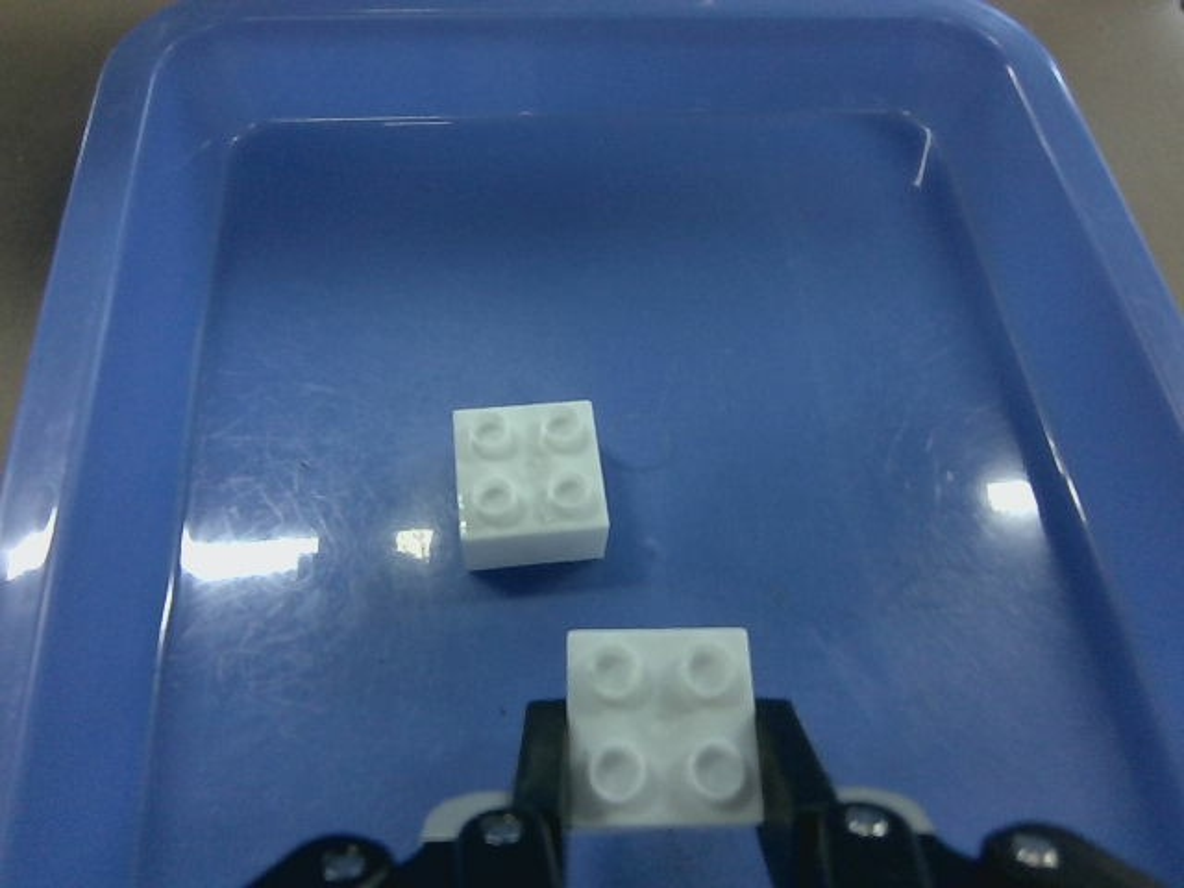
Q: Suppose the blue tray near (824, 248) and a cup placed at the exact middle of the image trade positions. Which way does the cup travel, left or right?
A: Right.
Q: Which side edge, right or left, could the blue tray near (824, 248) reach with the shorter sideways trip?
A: Right.
